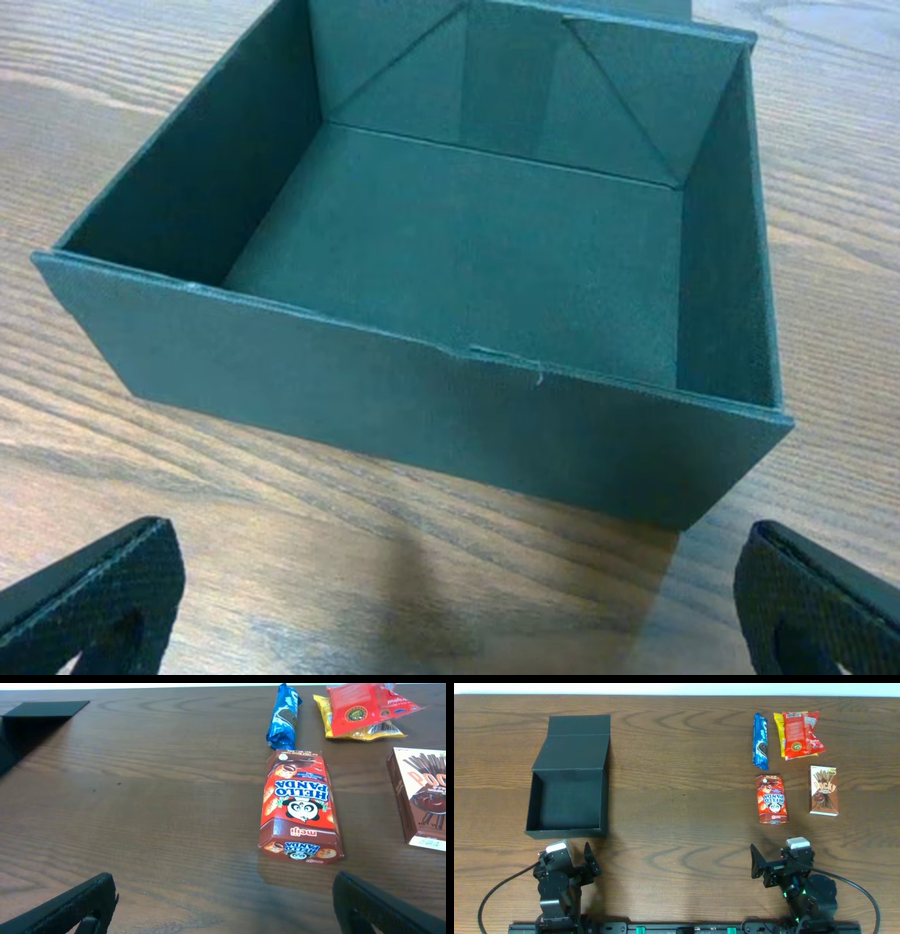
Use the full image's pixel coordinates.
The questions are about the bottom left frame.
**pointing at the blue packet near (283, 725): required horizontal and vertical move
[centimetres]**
Right 9.2 cm / up 4.3 cm

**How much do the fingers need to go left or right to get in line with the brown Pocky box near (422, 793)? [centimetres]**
Right 21.8 cm

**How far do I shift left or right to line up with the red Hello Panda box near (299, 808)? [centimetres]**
Right 7.9 cm

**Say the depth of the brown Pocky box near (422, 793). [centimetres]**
24.4 cm

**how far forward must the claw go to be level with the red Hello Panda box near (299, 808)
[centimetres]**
13.5 cm

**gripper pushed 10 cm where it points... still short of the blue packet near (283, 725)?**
Yes

